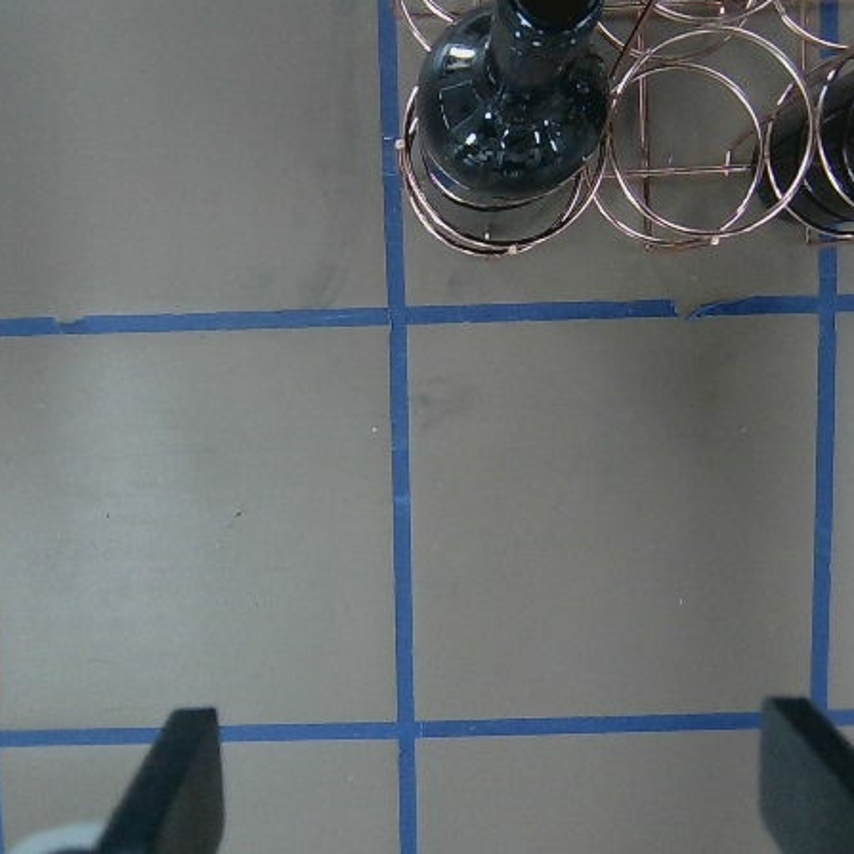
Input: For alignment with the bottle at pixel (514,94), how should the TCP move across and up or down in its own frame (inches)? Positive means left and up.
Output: [-0.7, 5.7]
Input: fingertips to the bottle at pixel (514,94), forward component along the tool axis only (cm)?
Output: 14.1
